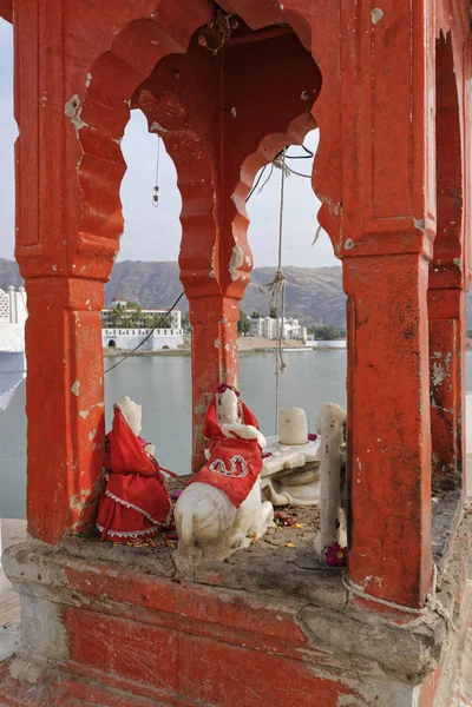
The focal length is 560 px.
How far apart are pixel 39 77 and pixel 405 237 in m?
2.40

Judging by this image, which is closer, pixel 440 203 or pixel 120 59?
pixel 120 59

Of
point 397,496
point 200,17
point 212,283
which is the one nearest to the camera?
point 397,496

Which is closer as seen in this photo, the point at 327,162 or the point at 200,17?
the point at 327,162

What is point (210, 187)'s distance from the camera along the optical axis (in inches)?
198

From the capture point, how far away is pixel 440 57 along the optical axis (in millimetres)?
3637

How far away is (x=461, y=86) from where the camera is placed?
3.95 metres

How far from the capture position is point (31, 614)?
3.40m

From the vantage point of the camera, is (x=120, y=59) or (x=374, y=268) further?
(x=120, y=59)

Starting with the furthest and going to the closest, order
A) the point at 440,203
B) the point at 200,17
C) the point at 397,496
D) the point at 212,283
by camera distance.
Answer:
the point at 212,283
the point at 440,203
the point at 200,17
the point at 397,496

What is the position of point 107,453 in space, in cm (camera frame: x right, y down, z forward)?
(-83, 64, 362)

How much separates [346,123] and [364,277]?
0.74 meters

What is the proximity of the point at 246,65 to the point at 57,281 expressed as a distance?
3074 millimetres

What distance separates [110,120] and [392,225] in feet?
6.27

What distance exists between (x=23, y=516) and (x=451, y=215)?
433 inches

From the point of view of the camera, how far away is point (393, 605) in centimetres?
251

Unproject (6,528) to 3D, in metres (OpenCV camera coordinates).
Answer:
(-2.97, 2.27, 7.26)

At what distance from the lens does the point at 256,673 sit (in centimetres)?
281

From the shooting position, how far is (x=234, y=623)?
109 inches

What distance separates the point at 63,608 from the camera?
331cm

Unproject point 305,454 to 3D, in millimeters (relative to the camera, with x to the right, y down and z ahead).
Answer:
(567, 829, 4609)

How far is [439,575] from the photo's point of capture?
289 cm

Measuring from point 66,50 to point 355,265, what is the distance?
2174mm
